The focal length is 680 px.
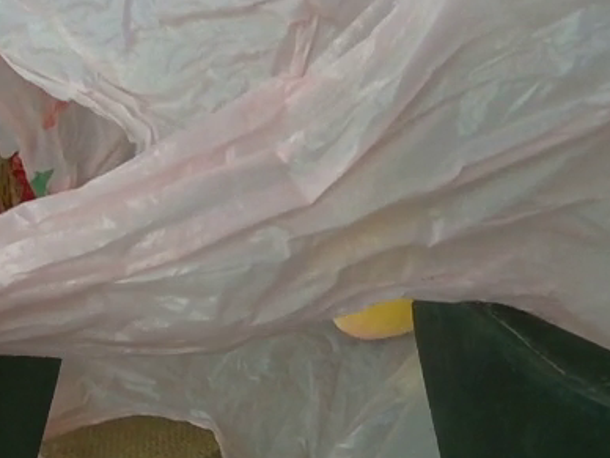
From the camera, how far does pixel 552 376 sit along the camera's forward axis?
0.285 ft

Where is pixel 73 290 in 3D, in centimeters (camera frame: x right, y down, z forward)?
(-3.2, 0.8, 9.1)

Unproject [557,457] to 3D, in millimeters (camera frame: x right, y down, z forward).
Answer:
(29, 26, 84)

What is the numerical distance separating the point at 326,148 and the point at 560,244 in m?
0.045

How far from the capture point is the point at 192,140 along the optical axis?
0.093 meters

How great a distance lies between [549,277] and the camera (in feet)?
0.379

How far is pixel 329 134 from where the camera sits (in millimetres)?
93

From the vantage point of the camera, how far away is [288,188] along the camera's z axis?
0.093 metres

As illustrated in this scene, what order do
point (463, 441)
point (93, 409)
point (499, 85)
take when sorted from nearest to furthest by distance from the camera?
point (499, 85), point (463, 441), point (93, 409)

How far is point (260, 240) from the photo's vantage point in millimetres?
93

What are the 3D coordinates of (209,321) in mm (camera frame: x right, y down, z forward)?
(-14, 13, 97)

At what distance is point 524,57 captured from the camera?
97 millimetres

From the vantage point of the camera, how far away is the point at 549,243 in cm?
11.2

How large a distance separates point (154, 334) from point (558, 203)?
6.4 centimetres

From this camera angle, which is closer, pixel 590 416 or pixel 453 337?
pixel 590 416

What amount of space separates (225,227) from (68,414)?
0.227m

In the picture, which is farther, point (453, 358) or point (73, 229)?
point (453, 358)

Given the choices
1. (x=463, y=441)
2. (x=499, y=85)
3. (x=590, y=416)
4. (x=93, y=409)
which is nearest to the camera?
(x=590, y=416)

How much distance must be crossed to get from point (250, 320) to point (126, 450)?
0.735 ft

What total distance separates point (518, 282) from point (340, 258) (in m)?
0.033

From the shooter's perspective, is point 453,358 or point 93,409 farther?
point 93,409

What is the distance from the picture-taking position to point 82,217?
9.1 cm
